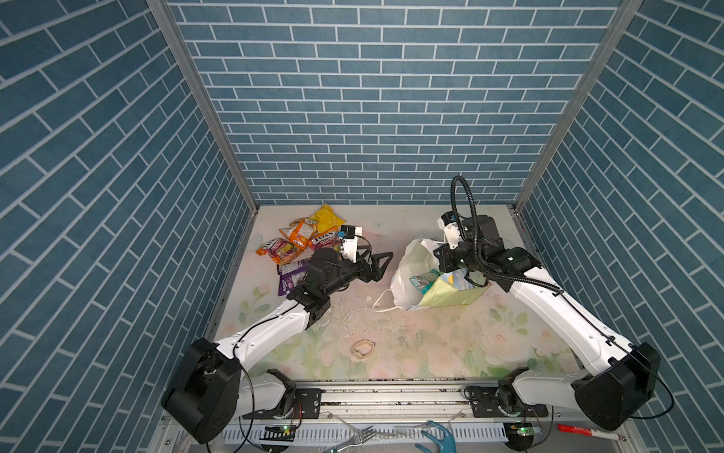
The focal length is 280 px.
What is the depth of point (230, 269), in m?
1.09
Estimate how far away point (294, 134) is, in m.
1.02
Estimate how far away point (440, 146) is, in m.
1.06
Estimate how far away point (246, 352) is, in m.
0.45
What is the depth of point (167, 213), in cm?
76.1
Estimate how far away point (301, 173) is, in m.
1.15
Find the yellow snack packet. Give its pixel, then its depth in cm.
(327, 219), 115.7 cm
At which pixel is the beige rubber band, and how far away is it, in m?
(357, 355), 0.820 m
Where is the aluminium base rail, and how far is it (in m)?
(359, 400), 0.769 m
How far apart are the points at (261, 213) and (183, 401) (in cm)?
90.4
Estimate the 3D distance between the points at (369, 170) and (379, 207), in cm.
19.4
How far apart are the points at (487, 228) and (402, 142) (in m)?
0.58
